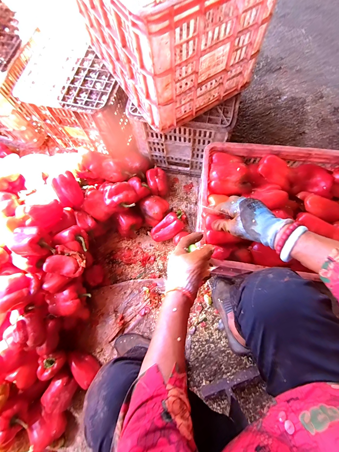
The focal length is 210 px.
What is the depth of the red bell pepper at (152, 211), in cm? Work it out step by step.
Opposite edges: (146, 222), (167, 201)
Real size ≈ 11.6 cm
Apparent size = √((167 − 146)² + (222 − 201)²) = 30 px
Distance from the camera = focal length × real size ÷ apparent size = 210 × 11.6 ÷ 30 = 81.2 cm
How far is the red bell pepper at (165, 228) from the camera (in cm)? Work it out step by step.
Opposite edges: (154, 240), (180, 216)
Real size ≈ 13.6 cm
Apparent size = √((180 − 154)² + (240 − 216)²) = 35 px
Distance from the camera = focal length × real size ÷ apparent size = 210 × 13.6 ÷ 35 = 81.6 cm
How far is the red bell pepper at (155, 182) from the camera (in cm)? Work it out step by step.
Opposite edges: (157, 167), (157, 195)
Real size ≈ 11.6 cm
Apparent size = 195 − 167 = 28 px
Distance from the camera = focal length × real size ÷ apparent size = 210 × 11.6 ÷ 28 = 87.0 cm
